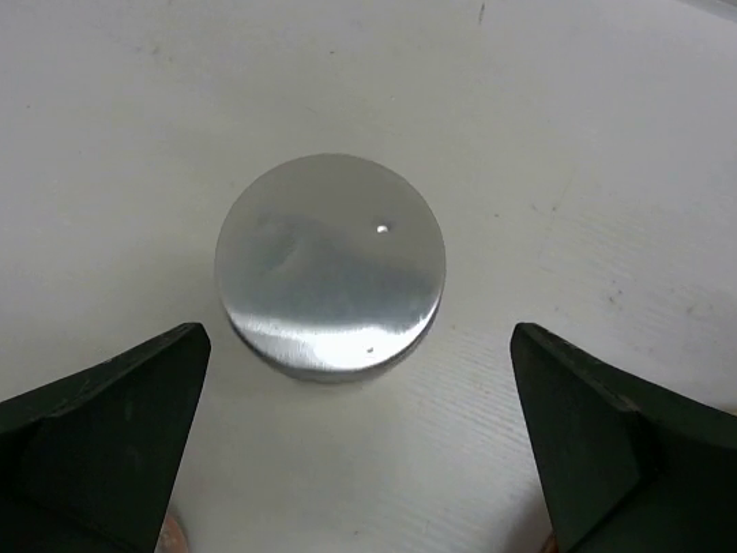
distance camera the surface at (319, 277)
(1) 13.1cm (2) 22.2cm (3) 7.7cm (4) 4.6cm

(1)

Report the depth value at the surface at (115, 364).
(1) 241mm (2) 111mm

(2)

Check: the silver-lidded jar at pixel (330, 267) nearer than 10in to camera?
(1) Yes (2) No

(1)

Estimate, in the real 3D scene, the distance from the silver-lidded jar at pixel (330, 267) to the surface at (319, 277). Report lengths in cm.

0.4cm

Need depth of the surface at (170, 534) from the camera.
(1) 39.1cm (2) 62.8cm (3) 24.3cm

(3)

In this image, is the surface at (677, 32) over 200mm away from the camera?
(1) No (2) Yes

(2)

